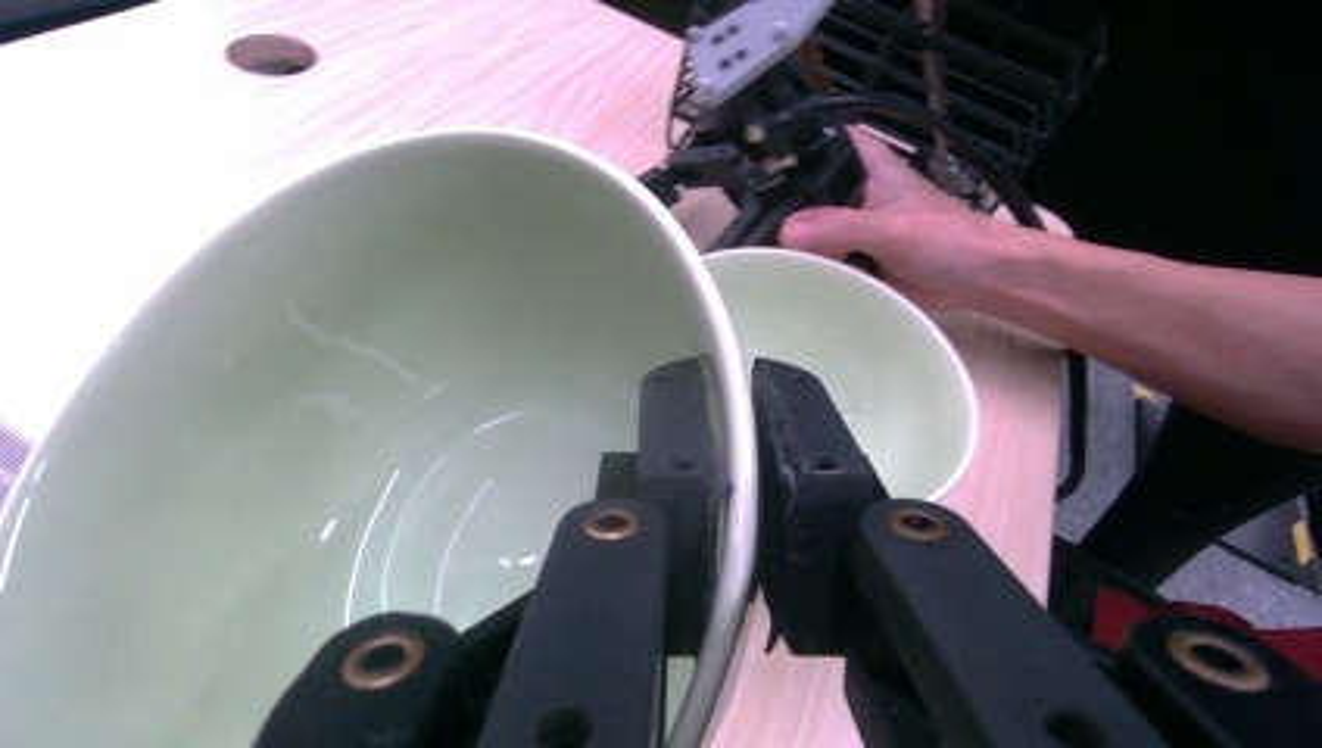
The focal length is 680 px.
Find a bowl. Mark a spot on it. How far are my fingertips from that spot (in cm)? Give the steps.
Where the fingertips would meet: pixel (720, 418), depth: about 11.4 cm
Bowl: pixel (824, 319), depth: about 28.2 cm
Ahead = object depth - fingertip depth = 28.2 - 11.4 = 16.8 cm
Right of the fingertips: about 5.8 cm
Down from the fingertips: about -3.0 cm
Distance = sqrt(ahead^2 + right^2 + down^2) = sqrt(16.8^2 + 5.8^2 + (-3.0)^2) = 18.0 cm
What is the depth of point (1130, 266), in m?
0.33
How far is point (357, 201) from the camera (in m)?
0.14
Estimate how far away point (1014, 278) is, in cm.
33.4
